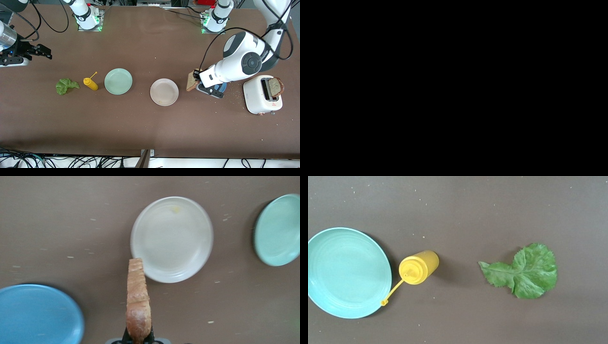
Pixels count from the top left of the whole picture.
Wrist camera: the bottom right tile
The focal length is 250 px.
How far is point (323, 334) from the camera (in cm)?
58.7
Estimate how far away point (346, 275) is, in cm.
54.8
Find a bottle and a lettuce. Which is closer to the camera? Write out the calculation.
Bottle: pixel (417, 269), depth ≈ 39.5 cm
Lettuce: pixel (522, 271), depth ≈ 53.5 cm
Comparison: 39.5 < 53.5
Closer: bottle
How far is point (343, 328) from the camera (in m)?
0.582
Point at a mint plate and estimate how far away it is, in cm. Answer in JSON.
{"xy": [344, 273], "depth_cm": 54.6}
